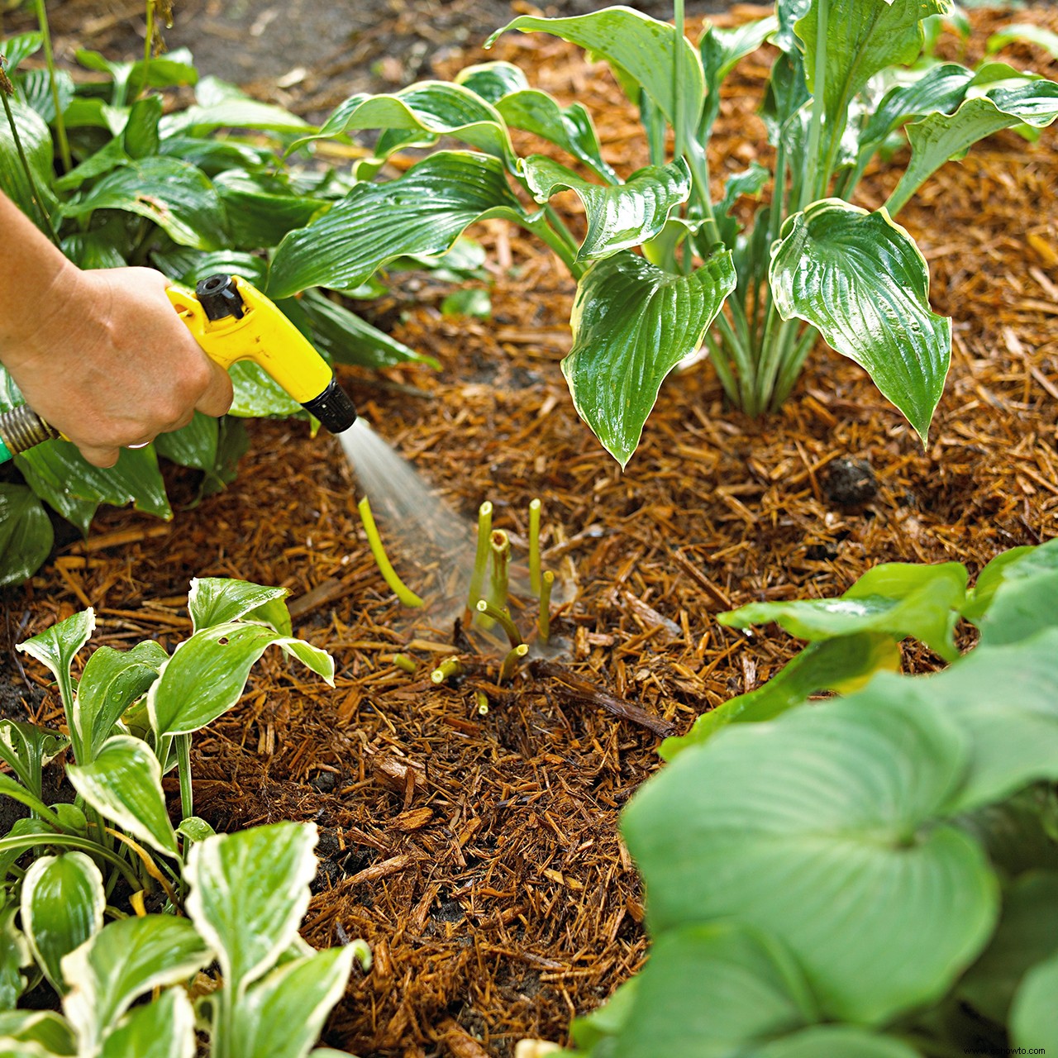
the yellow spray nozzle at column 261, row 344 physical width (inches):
1.5
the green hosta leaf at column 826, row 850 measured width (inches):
5.0
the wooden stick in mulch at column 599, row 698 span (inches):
3.3
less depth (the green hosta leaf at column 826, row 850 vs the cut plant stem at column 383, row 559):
green hosta leaf
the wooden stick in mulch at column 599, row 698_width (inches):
0.3
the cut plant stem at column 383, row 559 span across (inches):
0.3
